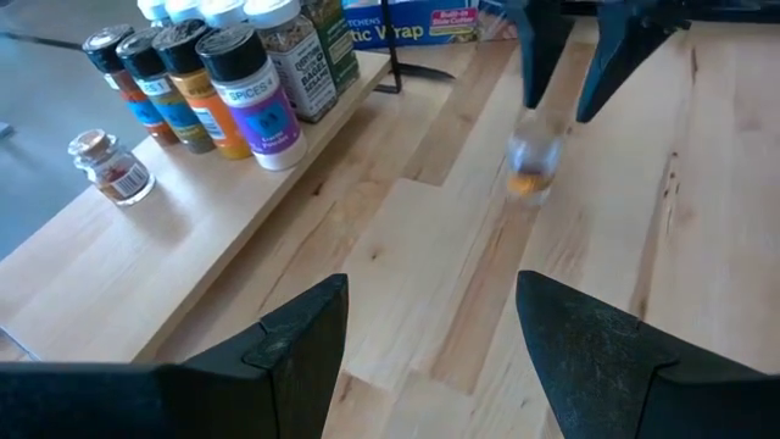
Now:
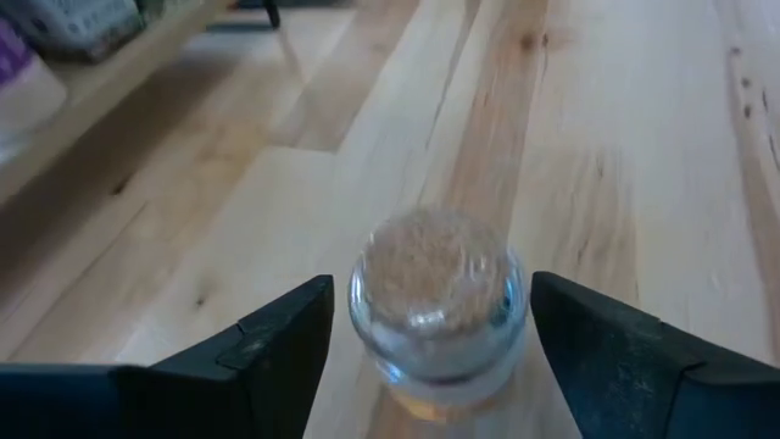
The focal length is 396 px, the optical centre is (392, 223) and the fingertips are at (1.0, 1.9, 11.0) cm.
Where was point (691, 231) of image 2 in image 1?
[616, 251]
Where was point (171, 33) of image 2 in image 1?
[351, 106]
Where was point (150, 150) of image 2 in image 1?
[330, 170]
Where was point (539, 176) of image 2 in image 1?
[548, 214]
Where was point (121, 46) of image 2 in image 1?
[326, 113]
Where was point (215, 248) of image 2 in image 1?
[377, 231]
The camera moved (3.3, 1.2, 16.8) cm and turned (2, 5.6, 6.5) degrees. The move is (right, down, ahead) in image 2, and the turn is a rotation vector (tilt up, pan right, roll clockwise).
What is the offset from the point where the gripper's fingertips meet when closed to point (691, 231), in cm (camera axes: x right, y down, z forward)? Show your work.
In image 1: (616, 251)
Lens distortion: small
Without the rotation = (616, 251) rotated by (-2, -5.6, -6.5) degrees = (570, 241)
Parallax in x = 570 − 691 = -121 px
Pixels from centre = 570 − 392 = 178 px
Depth = (focal length × move right − pixels from centre × move ahead) / parallax = (396 × 3.3 − 178 × 16.8) / (-121) = (1306.8 − 2990.4) / (-121) = -1683.6 / (-121) = 13.9 cm
Right of the camera = (x − centre x) × depth / focal length = (691 − 392) × 13.9 / 396 = 10.5 cm
Down from the camera = (y − centre y) × depth / focal length = (231 − 223) × 13.9 / 396 = 0.3 cm
Offset = (right, down, depth) − fingertips = (10.5, 0.3, 13.9) − (1.0, 1.9, 11.0) = (9.5, -1.6, 2.9) cm
Would closing now pinch that exact spot? no
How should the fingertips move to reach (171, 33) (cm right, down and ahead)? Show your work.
In image 1: (351, 106)
Lens distortion: small
Without the rotation = (351, 106) rotated by (-2, -5.6, -6.5) degrees = (300, 127)
Parallax in x = 300 − 171 = 129 px
Pixels from centre = 300 − 392 = -92 px
Depth = (focal length × move right − pixels from centre × move ahead) / parallax = (396 × 3.3 − (-92) × 16.8) / 129 = (1306.8 − (-1545.6)) / 129 = 2852.4 / 129 = 22.1 cm
Right of the camera ≈ -12.5 cm
Down from the camera ≈ -10.8 cm
Offset = (right, down, depth) − fingertips = (-12.5, -10.8, 22.1) − (1.0, 1.9, 11.0) = (-13.5, -12.7, 11.1) cm
Would closing now pinch that exact spot? no
